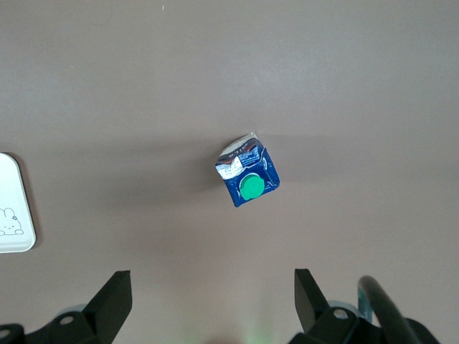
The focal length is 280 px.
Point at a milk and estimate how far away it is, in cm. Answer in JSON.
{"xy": [247, 179], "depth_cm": 36.3}
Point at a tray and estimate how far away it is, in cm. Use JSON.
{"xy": [14, 208], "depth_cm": 58.0}
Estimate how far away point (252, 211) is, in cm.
58.3
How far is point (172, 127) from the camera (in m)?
0.54
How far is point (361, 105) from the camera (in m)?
0.53
